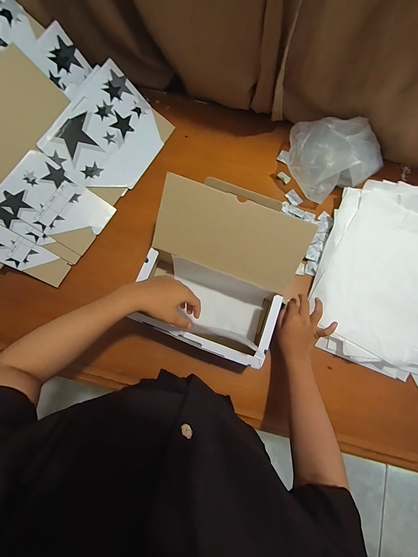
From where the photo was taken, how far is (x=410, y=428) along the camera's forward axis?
1.712 feet

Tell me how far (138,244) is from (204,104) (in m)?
0.45

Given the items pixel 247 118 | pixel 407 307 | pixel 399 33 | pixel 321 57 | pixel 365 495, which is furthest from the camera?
pixel 365 495

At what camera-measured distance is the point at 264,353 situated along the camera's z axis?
45.6 cm

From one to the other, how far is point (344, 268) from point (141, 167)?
555 mm

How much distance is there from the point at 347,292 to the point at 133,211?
548 millimetres

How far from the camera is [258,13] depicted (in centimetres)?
43.3

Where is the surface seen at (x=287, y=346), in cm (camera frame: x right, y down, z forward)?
(15.1, 13.3, 47.9)

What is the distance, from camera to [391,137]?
22.53 inches

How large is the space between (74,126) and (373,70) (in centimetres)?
62.1

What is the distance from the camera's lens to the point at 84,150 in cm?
57.6

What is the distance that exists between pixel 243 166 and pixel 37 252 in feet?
1.81

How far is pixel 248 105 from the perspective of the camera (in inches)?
24.76

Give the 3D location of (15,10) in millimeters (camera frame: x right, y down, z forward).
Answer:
(-378, -523, 483)

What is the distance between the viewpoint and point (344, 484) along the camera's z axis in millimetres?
327

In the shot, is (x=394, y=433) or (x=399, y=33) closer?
(x=399, y=33)

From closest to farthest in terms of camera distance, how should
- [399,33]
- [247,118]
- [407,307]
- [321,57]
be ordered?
[399,33] → [321,57] → [407,307] → [247,118]

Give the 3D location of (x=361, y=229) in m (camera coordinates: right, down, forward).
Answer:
(0.363, -0.116, 0.587)

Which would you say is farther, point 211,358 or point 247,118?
point 247,118

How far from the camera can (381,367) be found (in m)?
0.55

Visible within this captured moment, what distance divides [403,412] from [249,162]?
0.69 metres

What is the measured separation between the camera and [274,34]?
1.456 ft
